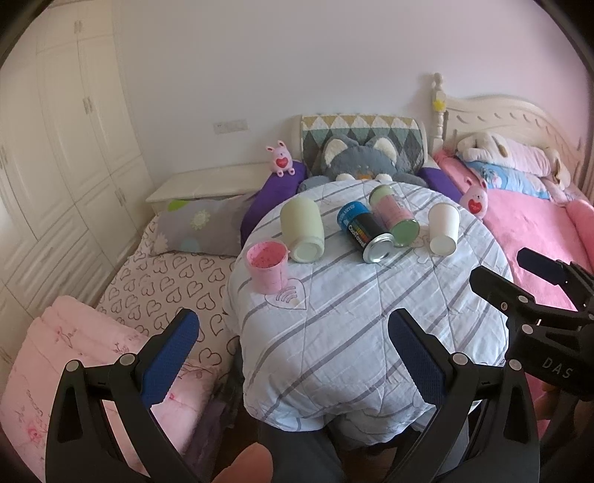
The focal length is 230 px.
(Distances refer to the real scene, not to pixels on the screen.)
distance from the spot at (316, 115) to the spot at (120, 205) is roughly 163.0 cm
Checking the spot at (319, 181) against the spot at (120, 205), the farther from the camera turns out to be the spot at (120, 205).
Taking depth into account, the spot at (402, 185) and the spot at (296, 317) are 48.5 cm apart.
